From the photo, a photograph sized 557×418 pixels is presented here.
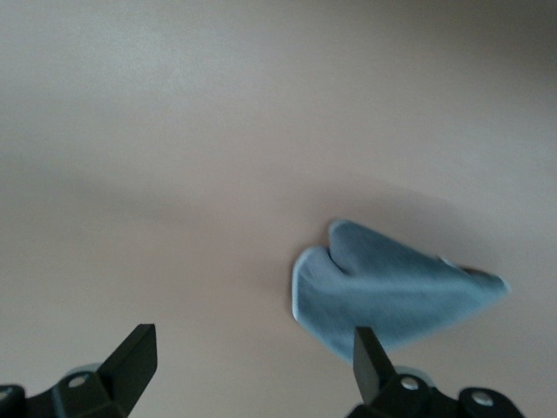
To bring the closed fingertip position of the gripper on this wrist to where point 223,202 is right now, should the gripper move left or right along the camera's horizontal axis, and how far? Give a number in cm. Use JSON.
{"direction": "left", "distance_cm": 5.2}

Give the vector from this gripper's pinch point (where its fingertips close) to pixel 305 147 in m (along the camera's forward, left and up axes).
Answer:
(0.188, -0.036, 0.125)

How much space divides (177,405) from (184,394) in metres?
0.020

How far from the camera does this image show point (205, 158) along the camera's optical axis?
35.8cm

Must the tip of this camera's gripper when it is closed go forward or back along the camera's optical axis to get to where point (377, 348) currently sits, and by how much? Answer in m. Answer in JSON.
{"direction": "back", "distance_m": 0.038}

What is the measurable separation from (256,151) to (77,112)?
19.3 centimetres

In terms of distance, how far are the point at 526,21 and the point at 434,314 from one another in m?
0.311

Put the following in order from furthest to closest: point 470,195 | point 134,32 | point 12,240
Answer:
1. point 12,240
2. point 470,195
3. point 134,32

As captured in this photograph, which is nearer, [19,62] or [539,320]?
[19,62]

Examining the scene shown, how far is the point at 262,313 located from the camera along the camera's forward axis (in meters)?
0.398

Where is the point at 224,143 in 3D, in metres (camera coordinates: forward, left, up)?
(0.353, 0.059, 0.070)

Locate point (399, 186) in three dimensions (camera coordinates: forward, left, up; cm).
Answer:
(35.8, -12.6, 2.5)

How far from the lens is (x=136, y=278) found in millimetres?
391

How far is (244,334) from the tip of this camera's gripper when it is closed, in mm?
259

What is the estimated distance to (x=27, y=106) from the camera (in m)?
0.351

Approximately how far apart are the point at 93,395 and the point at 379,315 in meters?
0.341

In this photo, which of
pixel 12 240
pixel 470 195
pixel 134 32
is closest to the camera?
pixel 134 32

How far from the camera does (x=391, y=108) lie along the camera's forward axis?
339mm

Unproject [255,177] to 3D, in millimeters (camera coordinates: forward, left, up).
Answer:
(360, 27, 35)

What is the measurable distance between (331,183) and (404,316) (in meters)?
0.176

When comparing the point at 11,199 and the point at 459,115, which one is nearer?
the point at 459,115

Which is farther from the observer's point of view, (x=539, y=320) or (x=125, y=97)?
(x=539, y=320)

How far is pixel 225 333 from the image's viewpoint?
0.404m

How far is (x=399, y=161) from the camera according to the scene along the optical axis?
352 mm

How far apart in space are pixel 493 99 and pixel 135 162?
37.5 centimetres

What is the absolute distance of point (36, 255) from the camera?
0.389m

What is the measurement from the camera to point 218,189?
36.5 cm
